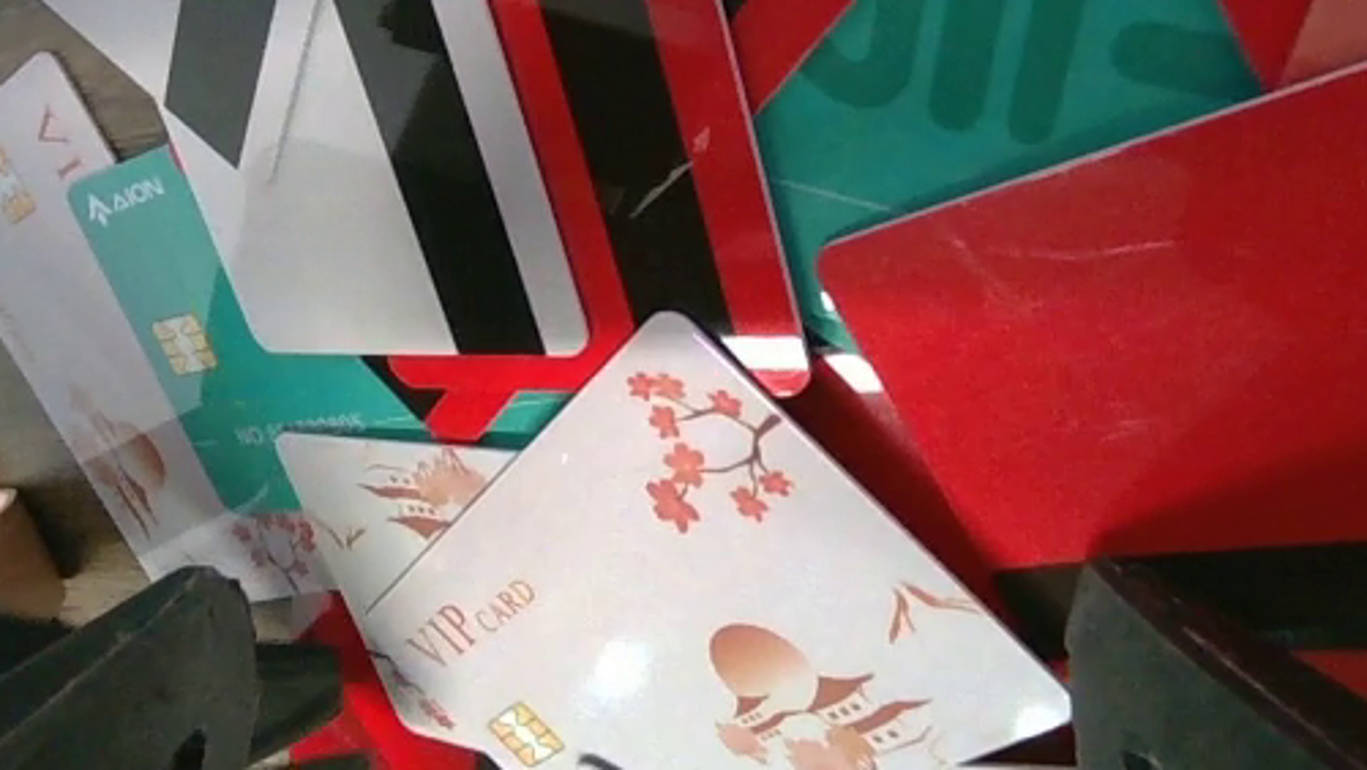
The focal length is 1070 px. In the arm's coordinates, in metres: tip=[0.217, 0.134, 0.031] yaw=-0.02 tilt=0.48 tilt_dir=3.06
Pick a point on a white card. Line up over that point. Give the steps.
White card: pixel (669, 599)
Going straight down, the gripper lands at: (735, 528)
Gap right in the image: about -0.009 m
Gap up in the image: about -0.014 m
Image right, in the arm's axes = (cos(yaw), sin(yaw)) = (cos(-0.02), sin(-0.02)) = (1.000, -0.020)
Image up, in the arm's axes = (-sin(yaw), cos(yaw)) = (0.020, 1.000)
Move = gap right * image right + gap up * image up = -0.009 * (1.000, -0.020) + (-0.014) * (0.020, 1.000) = (-0.009, -0.014) m
Goal = tip + move = (0.217, 0.134) + (-0.009, -0.014) = (0.208, 0.120) m
Distance to move = sqrt((-0.009)^2 + (-0.014)^2) = 0.017 m
Lined up before the move (within 0.02 m)? 0.017 < 0.02, so yes
